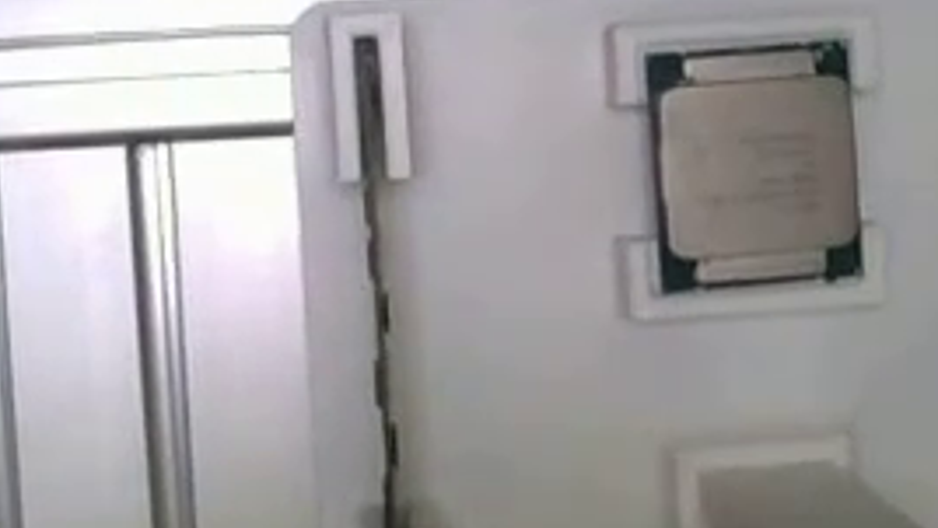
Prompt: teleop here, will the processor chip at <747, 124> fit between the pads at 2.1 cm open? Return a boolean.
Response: False

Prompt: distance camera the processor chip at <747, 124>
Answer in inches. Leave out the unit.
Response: 11.7

